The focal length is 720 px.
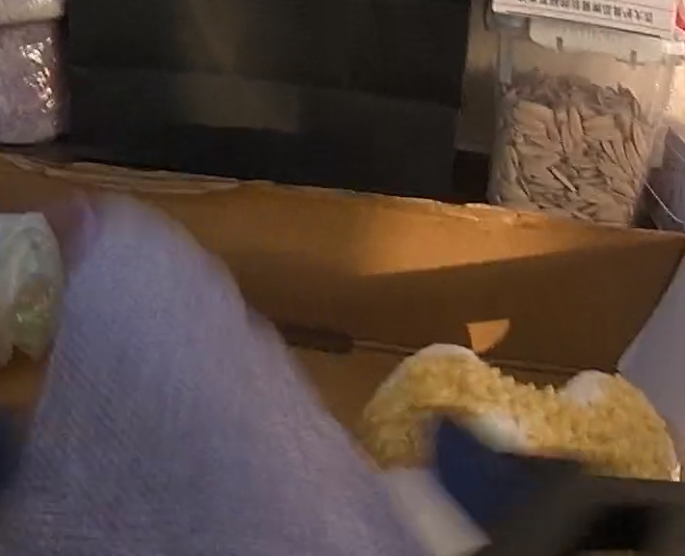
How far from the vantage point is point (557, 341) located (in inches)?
11.32

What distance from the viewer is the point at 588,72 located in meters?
0.375

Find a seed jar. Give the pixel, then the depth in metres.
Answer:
(572, 145), 0.395 metres

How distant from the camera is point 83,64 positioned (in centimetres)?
43.5

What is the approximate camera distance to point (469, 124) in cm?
43.4

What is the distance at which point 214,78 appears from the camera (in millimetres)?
424

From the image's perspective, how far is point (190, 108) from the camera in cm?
43.5

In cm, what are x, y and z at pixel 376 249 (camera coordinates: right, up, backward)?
(1.3, 1.1, -27.7)

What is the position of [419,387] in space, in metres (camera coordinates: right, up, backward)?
(0.021, -0.030, -0.193)

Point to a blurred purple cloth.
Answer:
[181, 367]

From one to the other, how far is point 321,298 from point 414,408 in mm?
110

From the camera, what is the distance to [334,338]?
0.970 feet

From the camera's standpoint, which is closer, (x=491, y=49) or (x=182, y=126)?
(x=491, y=49)

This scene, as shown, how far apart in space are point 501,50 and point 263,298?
0.653 ft

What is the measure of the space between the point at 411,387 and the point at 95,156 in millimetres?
343

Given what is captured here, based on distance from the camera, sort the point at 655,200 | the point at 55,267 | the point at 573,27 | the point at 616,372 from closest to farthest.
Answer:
the point at 55,267
the point at 616,372
the point at 573,27
the point at 655,200

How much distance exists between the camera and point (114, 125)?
0.450 meters

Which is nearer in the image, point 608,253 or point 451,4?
point 608,253

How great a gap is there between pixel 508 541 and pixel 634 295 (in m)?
0.222
